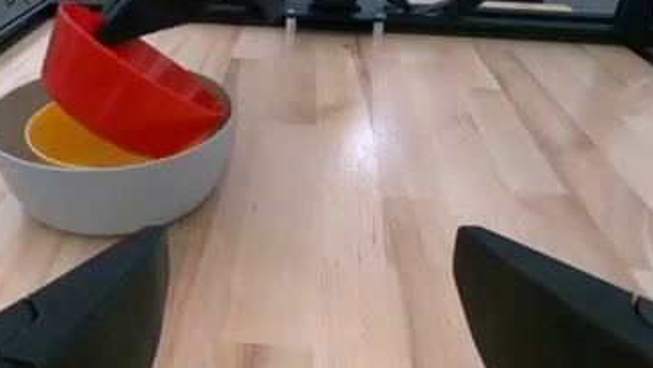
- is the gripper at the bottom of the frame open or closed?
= It's open, with its two dark fingers spread well apart.
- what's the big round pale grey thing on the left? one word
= Bowl
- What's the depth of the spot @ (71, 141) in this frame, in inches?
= 13.8
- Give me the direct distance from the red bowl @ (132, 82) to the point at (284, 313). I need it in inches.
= 5.9
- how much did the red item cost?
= The photo can't tell us what it cost.
